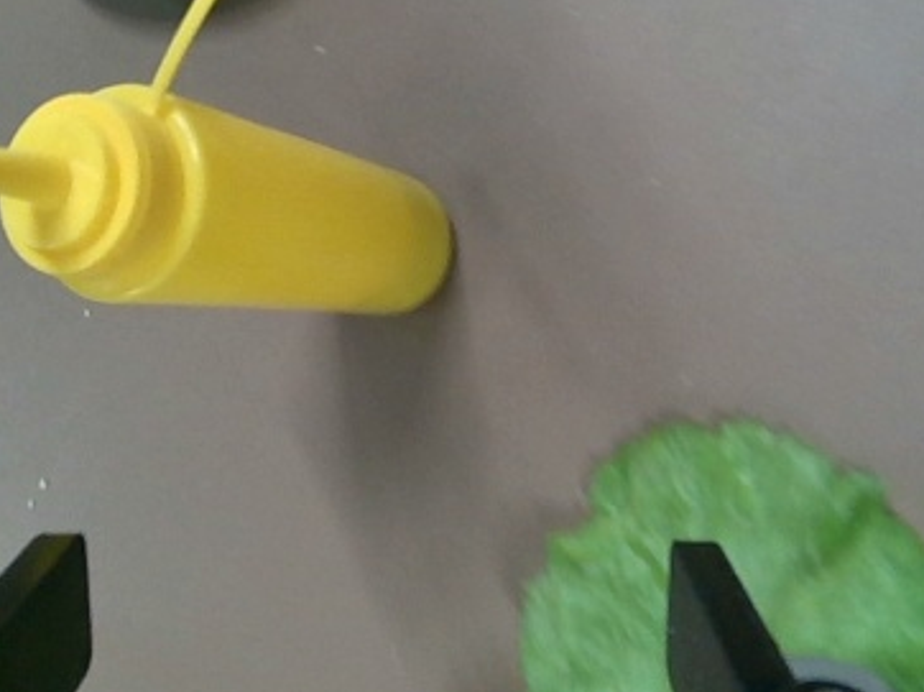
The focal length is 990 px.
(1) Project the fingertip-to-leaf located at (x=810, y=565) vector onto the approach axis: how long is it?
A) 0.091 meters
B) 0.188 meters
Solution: A
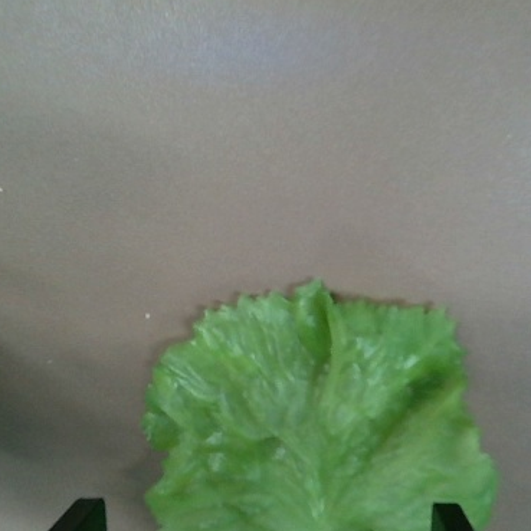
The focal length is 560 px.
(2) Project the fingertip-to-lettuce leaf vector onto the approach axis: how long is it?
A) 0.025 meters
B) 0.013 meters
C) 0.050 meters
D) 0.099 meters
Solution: A
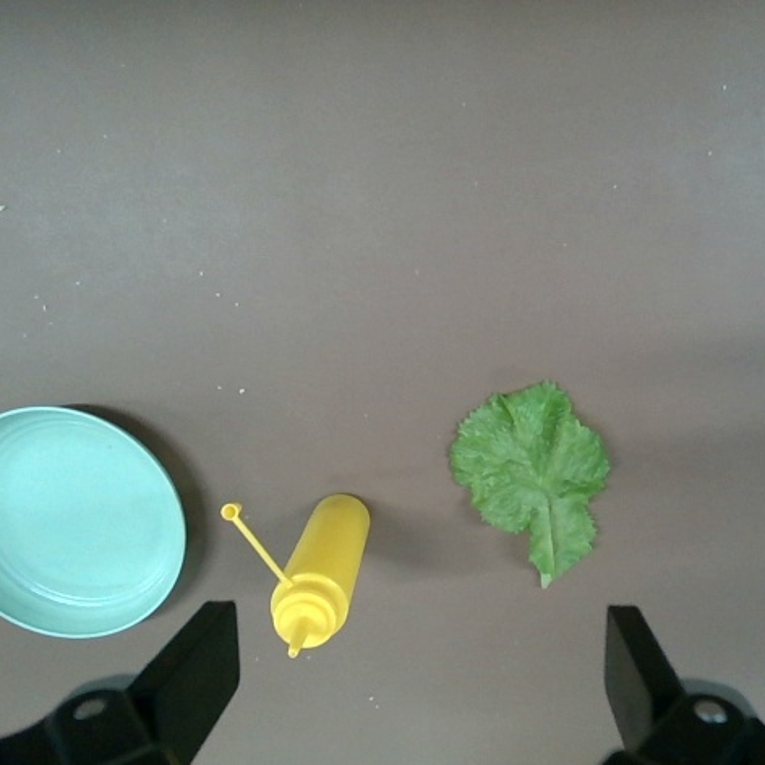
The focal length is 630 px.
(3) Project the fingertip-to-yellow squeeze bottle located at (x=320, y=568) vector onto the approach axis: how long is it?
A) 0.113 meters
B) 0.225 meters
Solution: B
